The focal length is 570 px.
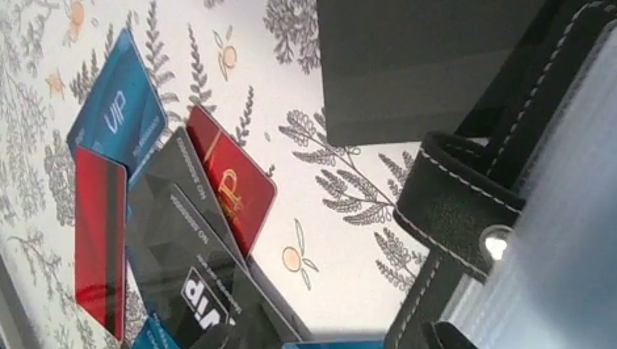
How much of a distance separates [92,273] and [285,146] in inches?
6.24

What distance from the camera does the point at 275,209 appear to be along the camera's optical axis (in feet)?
0.617

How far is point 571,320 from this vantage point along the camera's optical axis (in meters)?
0.102

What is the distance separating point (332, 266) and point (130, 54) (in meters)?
0.137

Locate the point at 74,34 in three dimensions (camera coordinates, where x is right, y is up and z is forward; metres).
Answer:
(-0.117, 0.070, 0.283)

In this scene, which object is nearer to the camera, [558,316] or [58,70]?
[558,316]

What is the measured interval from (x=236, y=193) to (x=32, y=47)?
197mm

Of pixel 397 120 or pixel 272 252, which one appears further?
pixel 272 252

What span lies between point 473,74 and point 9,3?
31.6 cm

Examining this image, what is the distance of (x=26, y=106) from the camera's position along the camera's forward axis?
1.104 feet

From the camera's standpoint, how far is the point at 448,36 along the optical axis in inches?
5.36

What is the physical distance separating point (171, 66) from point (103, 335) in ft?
0.487

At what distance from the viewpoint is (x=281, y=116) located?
0.182 metres

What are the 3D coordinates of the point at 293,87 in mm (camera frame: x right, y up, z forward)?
(-5, 27, 176)

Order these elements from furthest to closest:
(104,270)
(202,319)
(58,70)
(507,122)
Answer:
(58,70)
(104,270)
(202,319)
(507,122)

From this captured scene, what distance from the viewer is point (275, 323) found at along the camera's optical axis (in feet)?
0.616

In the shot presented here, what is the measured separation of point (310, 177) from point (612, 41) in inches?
3.72

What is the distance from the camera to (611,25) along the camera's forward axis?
0.349 ft

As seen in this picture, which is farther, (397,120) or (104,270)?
(104,270)

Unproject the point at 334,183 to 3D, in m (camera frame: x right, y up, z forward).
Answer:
(0.008, -0.002, 0.168)

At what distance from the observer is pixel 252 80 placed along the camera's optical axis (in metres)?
0.190

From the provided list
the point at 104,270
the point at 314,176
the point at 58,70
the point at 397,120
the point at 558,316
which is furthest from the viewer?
the point at 58,70

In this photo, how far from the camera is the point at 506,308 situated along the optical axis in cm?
11.1
